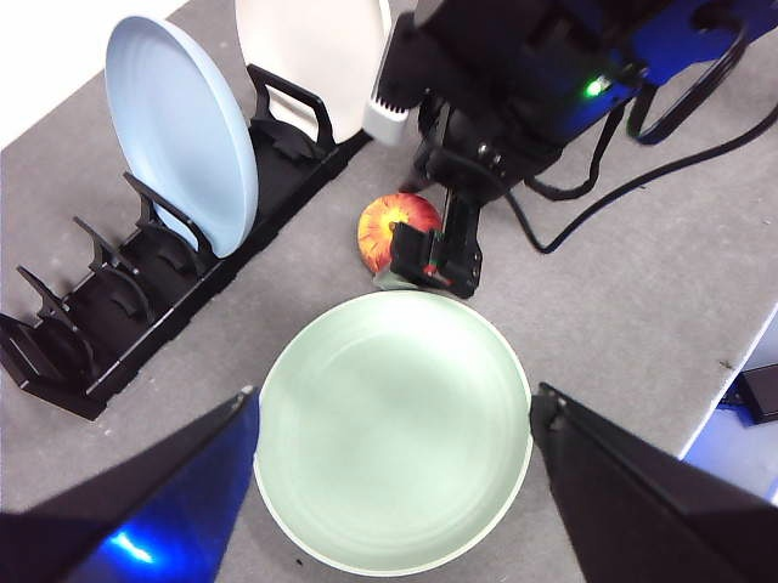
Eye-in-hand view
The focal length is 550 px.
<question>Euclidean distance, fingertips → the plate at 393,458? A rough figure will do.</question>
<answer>11 in</answer>
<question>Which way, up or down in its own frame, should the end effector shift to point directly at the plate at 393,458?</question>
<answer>down</answer>
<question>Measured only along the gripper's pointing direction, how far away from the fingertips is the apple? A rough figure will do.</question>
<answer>12 in</answer>
